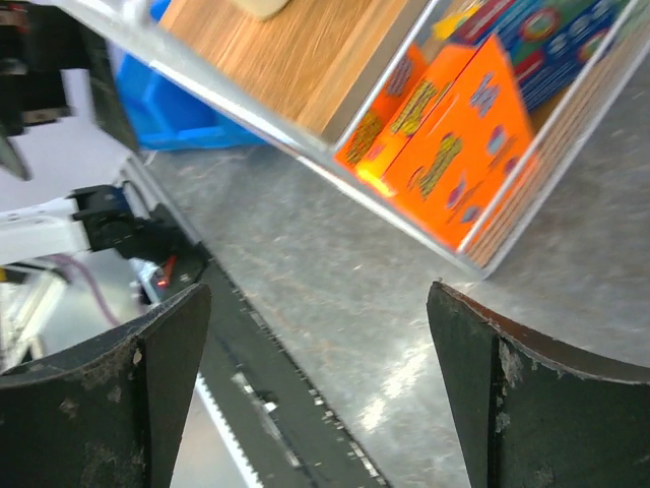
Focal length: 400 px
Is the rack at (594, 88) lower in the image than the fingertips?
no
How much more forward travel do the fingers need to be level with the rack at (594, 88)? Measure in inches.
7.1 inches
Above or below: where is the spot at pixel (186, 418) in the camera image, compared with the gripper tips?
below
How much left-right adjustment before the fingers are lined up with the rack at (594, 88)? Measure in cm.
19.9 centimeters to the right
